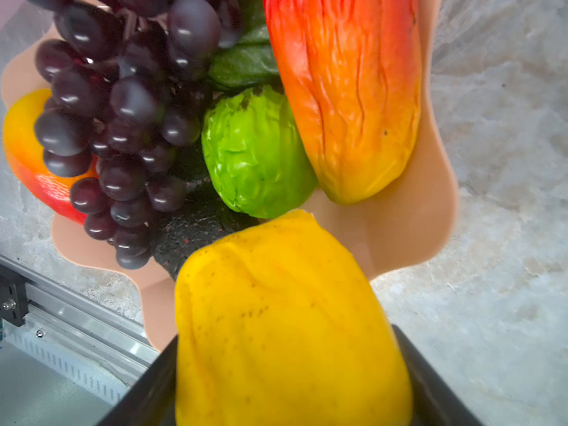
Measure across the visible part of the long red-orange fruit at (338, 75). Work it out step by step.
True size: about 5.0 cm
Endpoints: (281, 78), (421, 73)
Apparent size = sqrt((421 - 281)^2 + (78 - 73)^2) = 140 px
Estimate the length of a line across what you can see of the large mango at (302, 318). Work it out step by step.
True size: about 5.8 cm
Endpoints: (176, 318), (386, 318)
Apparent size = 386 - 176 = 210 px
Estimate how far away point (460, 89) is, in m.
0.15
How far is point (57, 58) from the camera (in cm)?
10.8
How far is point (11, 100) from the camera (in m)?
0.17
